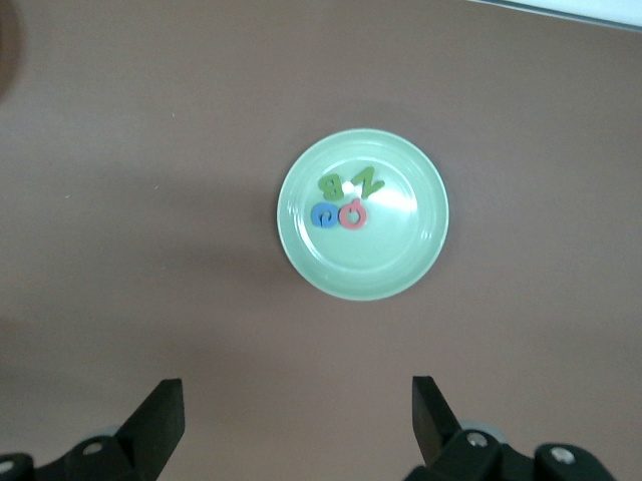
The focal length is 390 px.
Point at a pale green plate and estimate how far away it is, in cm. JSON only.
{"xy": [357, 175], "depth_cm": 46.0}
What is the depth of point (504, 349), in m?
0.481
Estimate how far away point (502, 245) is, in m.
0.467
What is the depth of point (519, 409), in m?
0.488
